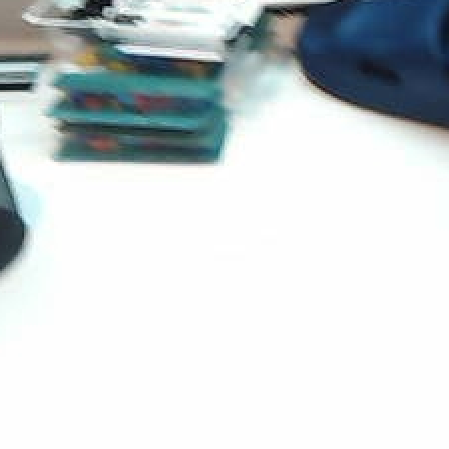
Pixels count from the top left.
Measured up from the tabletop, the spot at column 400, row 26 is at 6 centimeters.
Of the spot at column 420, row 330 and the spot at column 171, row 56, the spot at column 420, row 330 is lower.
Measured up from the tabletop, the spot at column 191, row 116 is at 3 centimeters.
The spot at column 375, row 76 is 3 centimeters above the tabletop.
